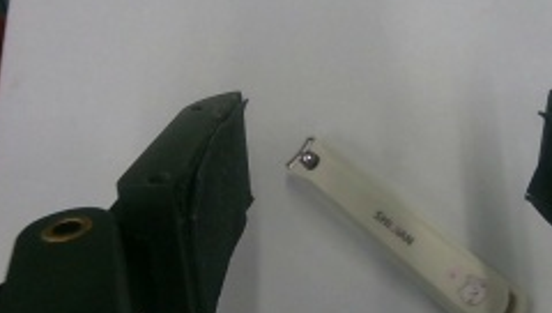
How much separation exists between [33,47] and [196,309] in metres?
0.14

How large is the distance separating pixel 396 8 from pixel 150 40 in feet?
0.27

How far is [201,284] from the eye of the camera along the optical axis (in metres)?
0.08

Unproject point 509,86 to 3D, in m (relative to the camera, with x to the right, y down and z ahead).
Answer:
(0.066, -0.020, 0.132)

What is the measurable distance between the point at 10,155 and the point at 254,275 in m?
0.09

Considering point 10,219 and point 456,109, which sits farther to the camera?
point 10,219

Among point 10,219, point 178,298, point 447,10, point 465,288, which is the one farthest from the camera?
point 10,219

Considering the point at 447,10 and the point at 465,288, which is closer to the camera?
the point at 465,288

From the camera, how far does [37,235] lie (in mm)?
75

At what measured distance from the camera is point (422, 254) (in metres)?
0.12

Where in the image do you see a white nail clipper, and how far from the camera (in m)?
(405, 240), 0.120 m

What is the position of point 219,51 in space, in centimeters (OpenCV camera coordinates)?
(-1.7, -3.3, 16.2)

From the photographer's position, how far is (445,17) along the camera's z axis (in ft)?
0.47

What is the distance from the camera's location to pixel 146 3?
175 mm

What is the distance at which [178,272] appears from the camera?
7.4 cm

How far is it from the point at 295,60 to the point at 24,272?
0.10 meters

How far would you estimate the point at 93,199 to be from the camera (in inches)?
6.37

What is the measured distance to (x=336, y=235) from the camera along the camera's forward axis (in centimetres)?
13.7
